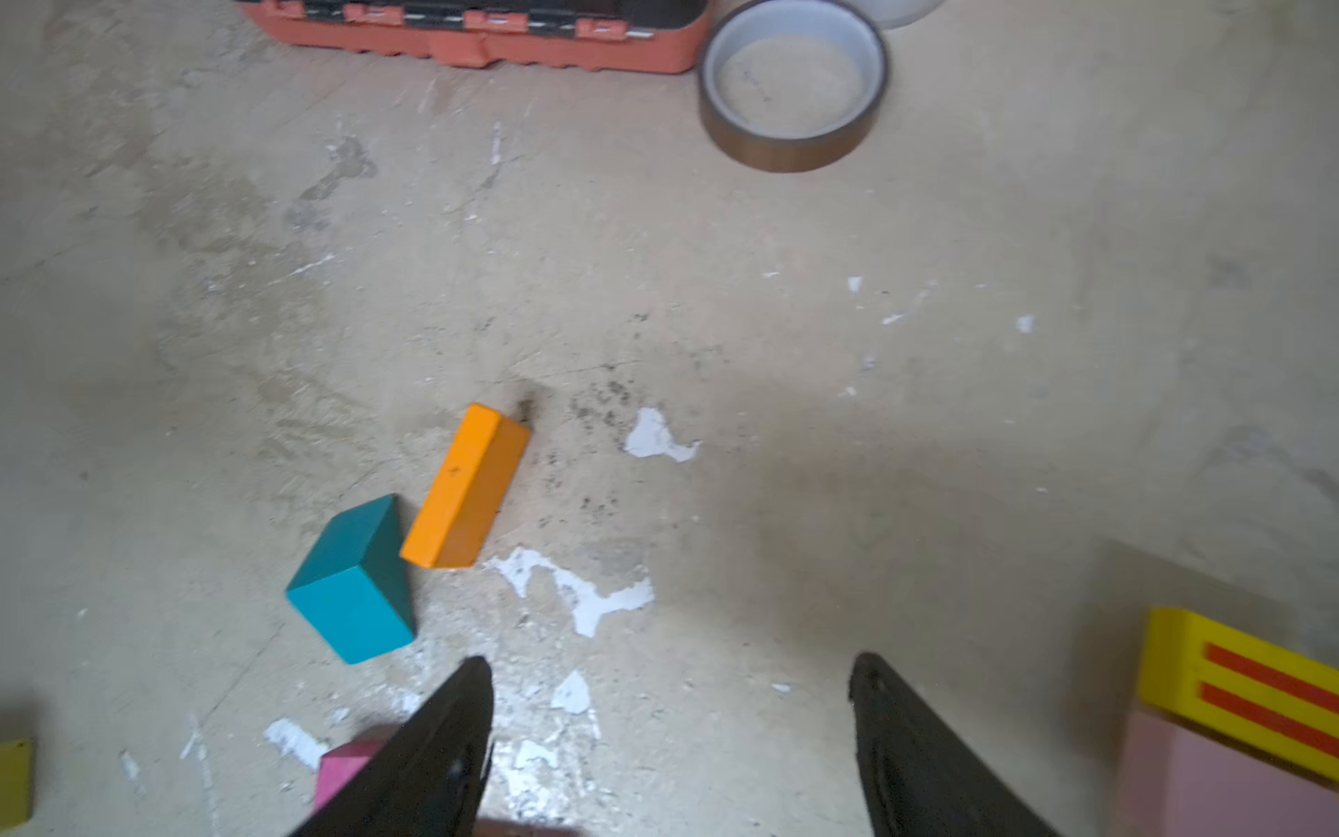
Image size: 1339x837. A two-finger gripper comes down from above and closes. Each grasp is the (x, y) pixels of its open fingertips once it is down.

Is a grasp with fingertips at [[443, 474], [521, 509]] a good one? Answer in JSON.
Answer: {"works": true}

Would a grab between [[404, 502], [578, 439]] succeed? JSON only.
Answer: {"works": true}

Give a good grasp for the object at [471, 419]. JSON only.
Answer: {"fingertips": [[428, 593], [527, 396]]}

